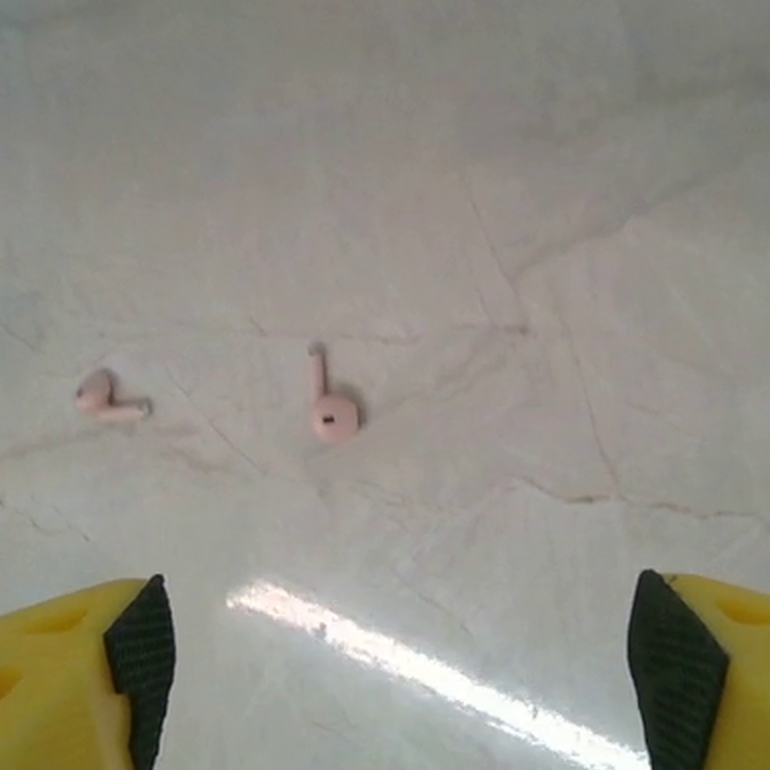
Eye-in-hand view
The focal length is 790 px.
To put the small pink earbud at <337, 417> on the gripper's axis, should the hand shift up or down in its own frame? down
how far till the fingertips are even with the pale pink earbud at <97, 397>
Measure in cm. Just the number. 19.1
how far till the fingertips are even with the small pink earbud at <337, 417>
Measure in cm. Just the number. 15.1
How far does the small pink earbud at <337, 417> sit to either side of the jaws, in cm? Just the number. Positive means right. -1.9
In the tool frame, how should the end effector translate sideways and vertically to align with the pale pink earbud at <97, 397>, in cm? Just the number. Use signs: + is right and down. (-11.4, 8.8)
